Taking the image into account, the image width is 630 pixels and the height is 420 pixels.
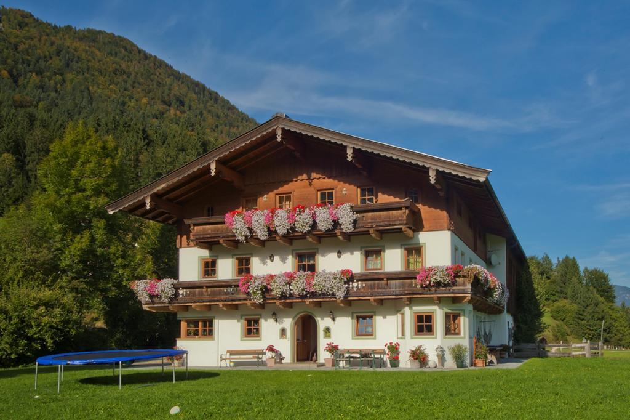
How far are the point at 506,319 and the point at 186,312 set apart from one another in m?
16.9

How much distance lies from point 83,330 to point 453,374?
19810mm

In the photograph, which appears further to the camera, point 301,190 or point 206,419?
point 301,190

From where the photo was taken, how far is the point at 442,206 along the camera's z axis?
26.2 m

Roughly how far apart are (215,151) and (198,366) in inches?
346

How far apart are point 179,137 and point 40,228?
2450 cm

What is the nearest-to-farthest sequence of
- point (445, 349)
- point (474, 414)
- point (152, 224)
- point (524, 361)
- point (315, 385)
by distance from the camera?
point (474, 414) < point (315, 385) < point (445, 349) < point (524, 361) < point (152, 224)

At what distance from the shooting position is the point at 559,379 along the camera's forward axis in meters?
17.4

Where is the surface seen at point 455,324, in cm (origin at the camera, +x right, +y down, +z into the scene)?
(515, 418, 2570)

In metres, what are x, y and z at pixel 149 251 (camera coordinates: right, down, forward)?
(-9.81, 2.46, 41.53)

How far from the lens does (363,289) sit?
2552cm

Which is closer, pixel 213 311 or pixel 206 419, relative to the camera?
pixel 206 419

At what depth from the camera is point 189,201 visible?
30.5 meters

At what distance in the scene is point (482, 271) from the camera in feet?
83.5

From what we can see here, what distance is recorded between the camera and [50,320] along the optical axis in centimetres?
2850

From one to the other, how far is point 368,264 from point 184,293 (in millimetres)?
7540

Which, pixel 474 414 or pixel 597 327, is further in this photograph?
pixel 597 327

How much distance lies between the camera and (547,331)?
7950 centimetres

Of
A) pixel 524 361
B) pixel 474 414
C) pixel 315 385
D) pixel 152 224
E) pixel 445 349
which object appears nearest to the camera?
pixel 474 414

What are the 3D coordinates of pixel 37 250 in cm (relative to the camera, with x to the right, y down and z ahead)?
(-1489, 220, 3772)

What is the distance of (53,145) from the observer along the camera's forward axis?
38.2 metres

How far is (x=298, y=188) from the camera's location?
1120 inches

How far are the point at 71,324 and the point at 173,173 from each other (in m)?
7.87
